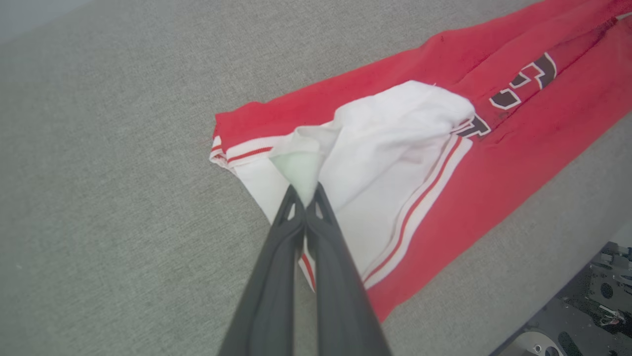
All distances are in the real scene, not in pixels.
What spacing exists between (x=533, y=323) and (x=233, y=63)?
1.104 feet

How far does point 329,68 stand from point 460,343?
0.247 meters

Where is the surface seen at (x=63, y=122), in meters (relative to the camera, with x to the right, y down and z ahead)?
(-0.221, -0.041, 0.200)

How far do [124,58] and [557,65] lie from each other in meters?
0.421

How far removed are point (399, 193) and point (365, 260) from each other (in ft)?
0.180

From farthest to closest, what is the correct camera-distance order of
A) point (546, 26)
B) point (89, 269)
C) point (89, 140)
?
point (546, 26)
point (89, 140)
point (89, 269)

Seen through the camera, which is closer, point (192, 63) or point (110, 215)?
point (110, 215)

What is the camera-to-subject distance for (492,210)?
19.2 cm

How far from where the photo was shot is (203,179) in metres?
0.185

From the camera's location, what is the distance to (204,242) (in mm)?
173

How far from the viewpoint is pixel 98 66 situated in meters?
0.220

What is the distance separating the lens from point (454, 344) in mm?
174

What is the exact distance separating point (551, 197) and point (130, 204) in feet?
1.162

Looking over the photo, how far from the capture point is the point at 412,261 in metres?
0.175

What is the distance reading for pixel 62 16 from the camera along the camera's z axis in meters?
0.252

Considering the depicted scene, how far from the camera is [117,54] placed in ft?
0.738

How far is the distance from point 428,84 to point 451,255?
0.471ft

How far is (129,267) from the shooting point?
0.546 feet

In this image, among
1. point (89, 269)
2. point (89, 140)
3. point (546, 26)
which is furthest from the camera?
point (546, 26)

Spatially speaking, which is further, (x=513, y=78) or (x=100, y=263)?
(x=513, y=78)

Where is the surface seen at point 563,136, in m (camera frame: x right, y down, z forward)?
(0.225, -0.029, 0.207)

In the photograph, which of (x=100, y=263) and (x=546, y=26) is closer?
(x=100, y=263)

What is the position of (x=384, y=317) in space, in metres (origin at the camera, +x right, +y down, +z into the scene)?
(0.050, 0.109, 0.173)
